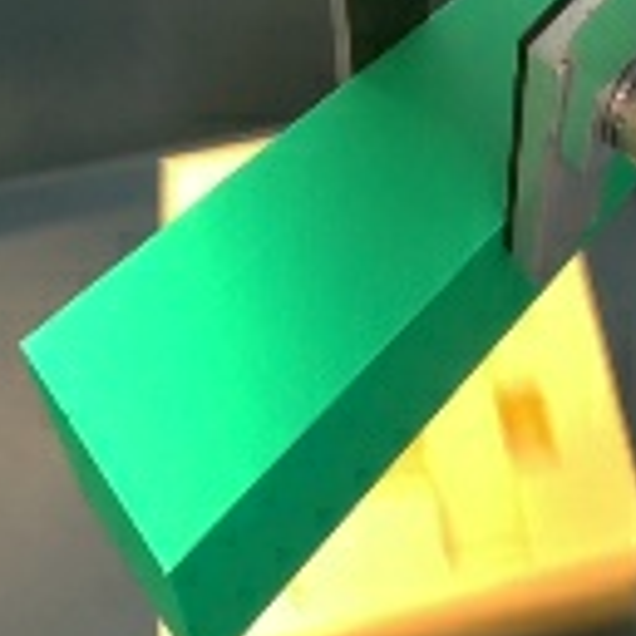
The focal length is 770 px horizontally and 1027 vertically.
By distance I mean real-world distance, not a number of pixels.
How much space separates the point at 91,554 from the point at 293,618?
140 mm

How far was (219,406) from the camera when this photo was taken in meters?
0.12

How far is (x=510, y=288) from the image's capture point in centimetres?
15.0

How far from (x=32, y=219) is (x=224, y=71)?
0.493 ft

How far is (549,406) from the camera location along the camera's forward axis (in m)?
0.38

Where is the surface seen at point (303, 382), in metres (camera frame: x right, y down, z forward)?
(-0.002, 0.008, 0.124)

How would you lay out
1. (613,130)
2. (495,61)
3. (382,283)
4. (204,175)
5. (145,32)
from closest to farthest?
(613,130) < (382,283) < (495,61) < (204,175) < (145,32)

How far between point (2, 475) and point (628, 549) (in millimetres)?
346

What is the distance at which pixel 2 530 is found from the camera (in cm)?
45.3

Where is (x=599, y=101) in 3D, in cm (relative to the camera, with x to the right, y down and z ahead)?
(4.2, -2.4, 10.9)

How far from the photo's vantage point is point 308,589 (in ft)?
1.19

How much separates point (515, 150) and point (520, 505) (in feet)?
0.84

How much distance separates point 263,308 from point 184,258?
0.02m

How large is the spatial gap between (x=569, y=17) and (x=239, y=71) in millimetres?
434

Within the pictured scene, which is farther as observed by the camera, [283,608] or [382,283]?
[283,608]

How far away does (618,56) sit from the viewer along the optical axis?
108 mm

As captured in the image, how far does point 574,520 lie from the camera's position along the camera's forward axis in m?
0.35

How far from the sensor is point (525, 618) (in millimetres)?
374

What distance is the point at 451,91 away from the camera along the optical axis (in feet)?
0.52

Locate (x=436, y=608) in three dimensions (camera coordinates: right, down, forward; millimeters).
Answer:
(55, 101, 352)

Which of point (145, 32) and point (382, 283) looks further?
point (145, 32)

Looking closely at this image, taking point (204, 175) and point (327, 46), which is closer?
point (204, 175)

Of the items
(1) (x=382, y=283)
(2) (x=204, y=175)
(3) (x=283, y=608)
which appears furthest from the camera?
(2) (x=204, y=175)
